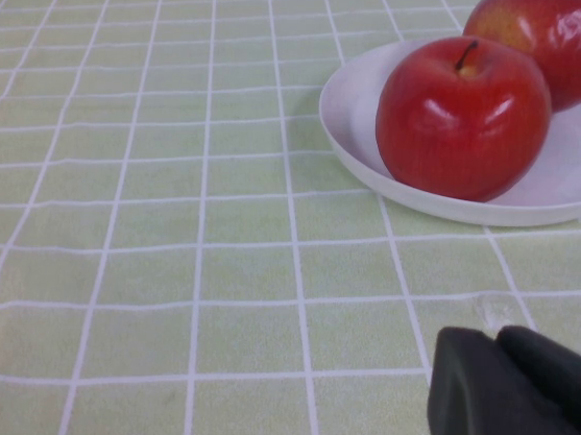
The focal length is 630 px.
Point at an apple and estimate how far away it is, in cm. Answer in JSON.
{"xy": [463, 107], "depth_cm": 28.3}
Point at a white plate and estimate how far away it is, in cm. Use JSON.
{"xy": [545, 196], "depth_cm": 32.9}
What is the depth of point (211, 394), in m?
0.254
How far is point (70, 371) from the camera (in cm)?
26.6
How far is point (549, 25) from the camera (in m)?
0.326
